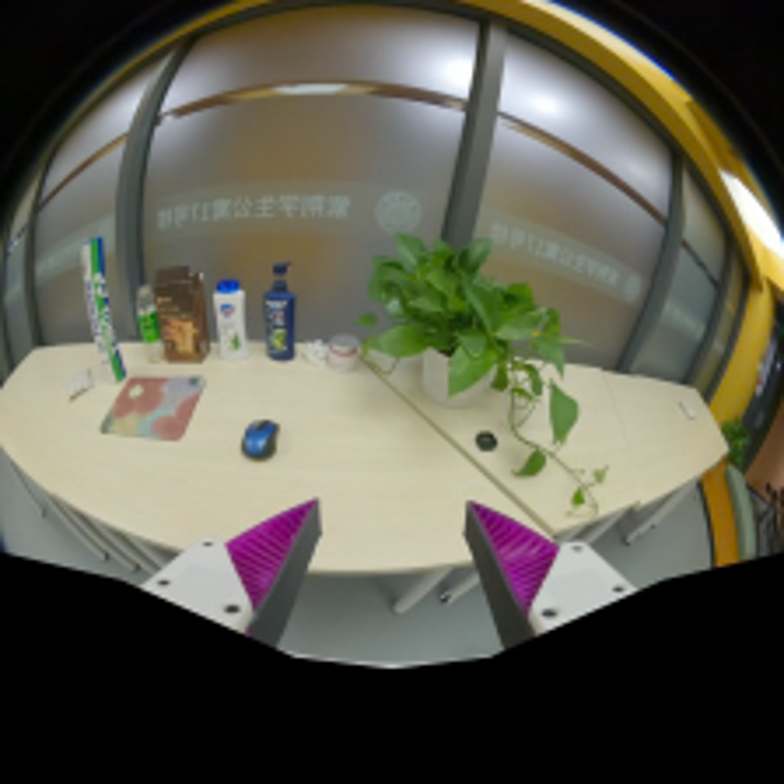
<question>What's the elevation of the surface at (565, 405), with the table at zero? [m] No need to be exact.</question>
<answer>It's 0.16 m up.</answer>
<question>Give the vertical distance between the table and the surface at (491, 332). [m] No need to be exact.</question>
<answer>It's 0.22 m up.</answer>
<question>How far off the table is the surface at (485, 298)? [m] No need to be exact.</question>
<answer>Its height is 0.28 m.</answer>
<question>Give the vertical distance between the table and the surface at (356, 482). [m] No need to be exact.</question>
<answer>Its height is 0.00 m.</answer>
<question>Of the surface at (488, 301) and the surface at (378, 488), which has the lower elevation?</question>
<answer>It's the surface at (378, 488).</answer>
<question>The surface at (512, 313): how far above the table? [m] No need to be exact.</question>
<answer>Its height is 0.25 m.</answer>
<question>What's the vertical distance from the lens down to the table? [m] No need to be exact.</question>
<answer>The camera is at 0.42 m.</answer>
